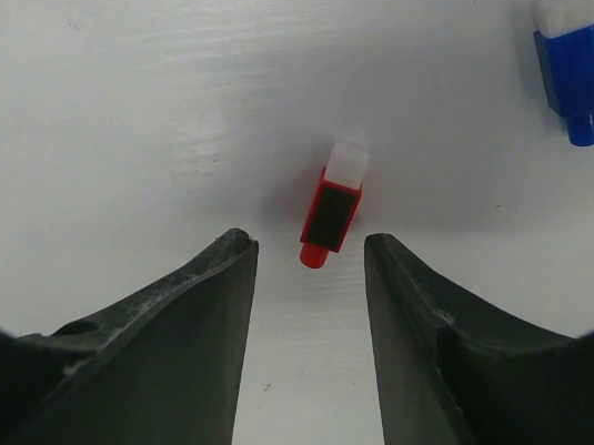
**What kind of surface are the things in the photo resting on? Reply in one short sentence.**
They are resting on a smooth, pale grey or whitish surface.

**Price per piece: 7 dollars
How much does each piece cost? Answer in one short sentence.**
Each piece costs 7 dollars.

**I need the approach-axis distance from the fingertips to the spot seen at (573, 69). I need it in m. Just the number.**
0.017

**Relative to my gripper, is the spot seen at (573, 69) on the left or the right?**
right

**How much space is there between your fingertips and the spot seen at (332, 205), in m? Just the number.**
0.012

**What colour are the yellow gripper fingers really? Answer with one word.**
Black

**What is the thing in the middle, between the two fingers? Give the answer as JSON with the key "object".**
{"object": "small red item with a dark panel and a white end"}

